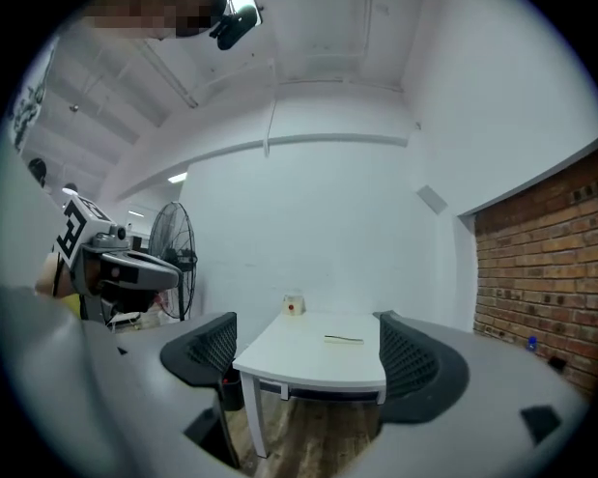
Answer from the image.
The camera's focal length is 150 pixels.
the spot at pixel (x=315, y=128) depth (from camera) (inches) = 45.0
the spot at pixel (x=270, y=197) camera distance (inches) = 46.1
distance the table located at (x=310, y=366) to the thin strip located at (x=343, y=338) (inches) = 8.8
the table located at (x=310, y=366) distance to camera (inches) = 15.4
